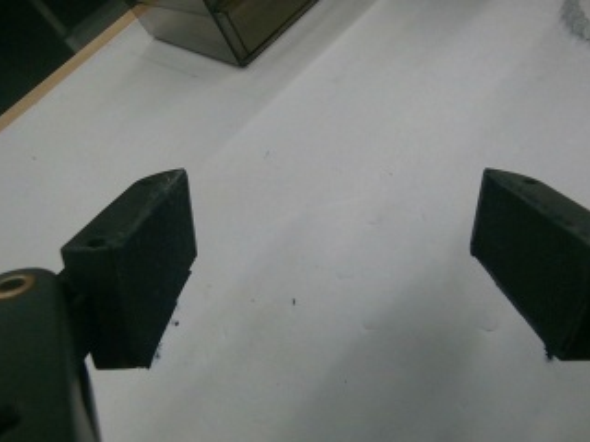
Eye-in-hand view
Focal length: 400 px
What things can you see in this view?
I can see two dark gripper fingers, a white surface with small specks on it, and part of a translucent brownish container.
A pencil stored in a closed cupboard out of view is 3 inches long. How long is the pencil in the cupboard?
3 inches
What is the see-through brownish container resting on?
The white surface
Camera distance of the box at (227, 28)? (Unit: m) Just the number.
0.23
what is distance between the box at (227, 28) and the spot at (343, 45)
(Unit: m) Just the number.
0.07
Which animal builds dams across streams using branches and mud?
The beaver
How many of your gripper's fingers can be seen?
Two
